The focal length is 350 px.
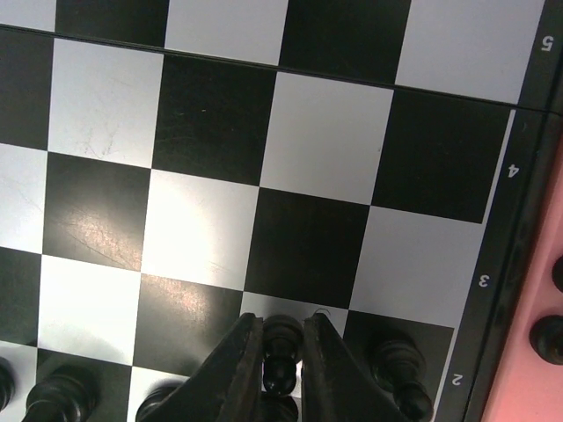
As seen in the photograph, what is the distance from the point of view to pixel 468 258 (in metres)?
0.097

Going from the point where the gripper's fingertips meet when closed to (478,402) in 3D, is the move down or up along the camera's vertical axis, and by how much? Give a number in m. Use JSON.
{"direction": "down", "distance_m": 0.025}

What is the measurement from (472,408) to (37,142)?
0.503 ft

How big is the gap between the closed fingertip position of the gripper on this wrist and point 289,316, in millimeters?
8

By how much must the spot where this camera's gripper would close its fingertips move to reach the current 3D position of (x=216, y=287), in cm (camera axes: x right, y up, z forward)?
(-2.0, 1.1, 0.7)

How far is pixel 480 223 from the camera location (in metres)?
0.096

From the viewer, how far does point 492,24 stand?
0.088 metres

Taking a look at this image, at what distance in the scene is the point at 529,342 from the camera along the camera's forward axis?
0.368 ft

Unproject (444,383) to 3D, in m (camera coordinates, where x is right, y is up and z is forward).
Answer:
(0.049, -0.053, 0.103)

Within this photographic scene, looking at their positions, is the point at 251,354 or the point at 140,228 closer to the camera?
the point at 251,354

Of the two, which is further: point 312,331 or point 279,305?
point 279,305

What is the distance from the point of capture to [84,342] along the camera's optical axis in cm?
10.8

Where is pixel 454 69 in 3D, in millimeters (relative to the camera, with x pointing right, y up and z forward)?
(45, 37, 90)

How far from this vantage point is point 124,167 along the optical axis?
0.325 feet

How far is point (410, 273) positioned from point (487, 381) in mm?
43

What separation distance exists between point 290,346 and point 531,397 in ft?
0.292

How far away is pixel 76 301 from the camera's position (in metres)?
0.106

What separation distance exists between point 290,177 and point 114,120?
52 mm

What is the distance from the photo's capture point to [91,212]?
10.2cm

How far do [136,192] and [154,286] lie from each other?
2.9 centimetres

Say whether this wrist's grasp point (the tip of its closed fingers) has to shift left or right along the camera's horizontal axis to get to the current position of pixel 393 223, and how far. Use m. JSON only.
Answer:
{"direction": "right", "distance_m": 0.030}

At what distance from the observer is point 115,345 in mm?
108

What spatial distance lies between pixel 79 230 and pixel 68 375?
0.048 metres

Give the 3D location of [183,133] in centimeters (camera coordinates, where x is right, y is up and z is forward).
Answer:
(-2.8, 2.2, 9.6)

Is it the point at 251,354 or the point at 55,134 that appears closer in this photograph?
the point at 251,354
